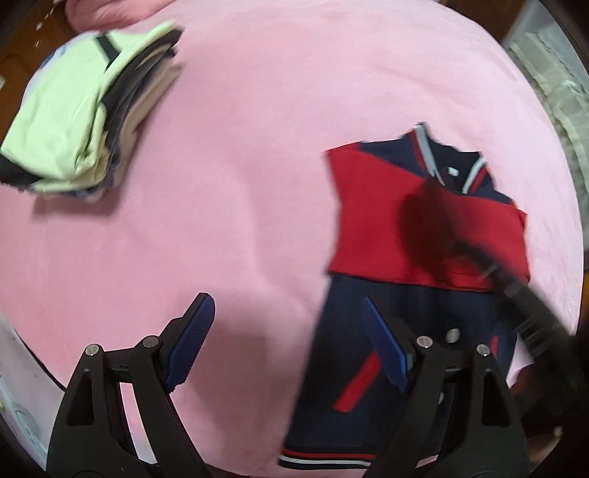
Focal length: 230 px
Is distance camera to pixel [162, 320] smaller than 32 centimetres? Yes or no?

yes

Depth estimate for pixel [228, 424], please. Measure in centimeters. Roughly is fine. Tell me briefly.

Roughly 18 centimetres.

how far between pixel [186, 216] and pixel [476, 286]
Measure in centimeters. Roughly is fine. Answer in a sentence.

They're about 36 centimetres apart.

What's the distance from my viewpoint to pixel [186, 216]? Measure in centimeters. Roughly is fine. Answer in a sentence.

It's about 24 centimetres away.

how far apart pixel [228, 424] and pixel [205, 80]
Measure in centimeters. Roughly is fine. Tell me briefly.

Best guess: 49 centimetres.

